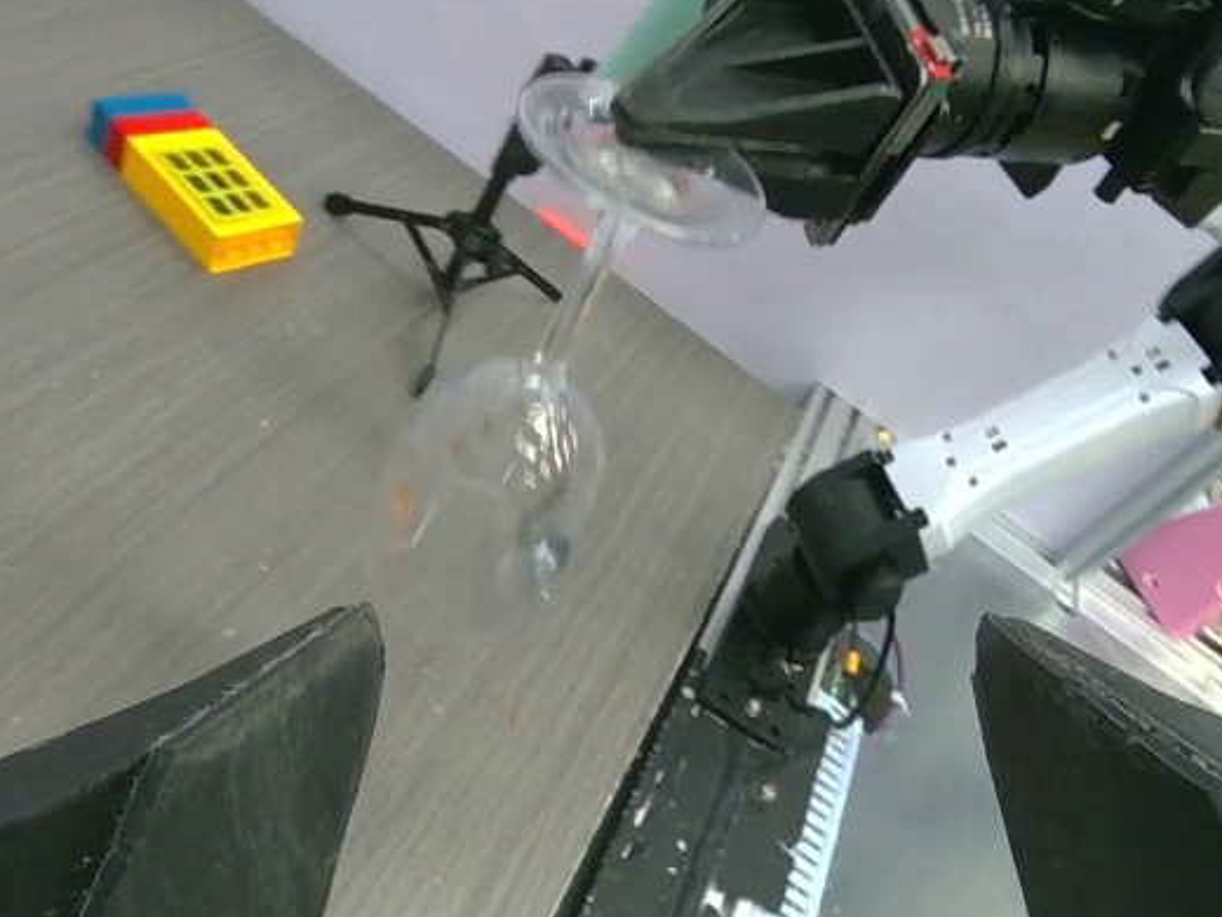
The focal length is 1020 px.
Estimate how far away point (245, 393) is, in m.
0.607
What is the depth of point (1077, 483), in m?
0.928
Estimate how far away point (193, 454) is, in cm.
56.3
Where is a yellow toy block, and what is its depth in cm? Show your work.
Pixel: (210, 196)
Edges: (152, 134), (269, 260)
Size in pixels = √((269 - 152)² + (260 - 134)²) = 172 px
Physical size ≈ 10.7 cm
Depth = focal length × physical size / size in pixels = 1020 × 10.7 / 172 = 63.5 cm
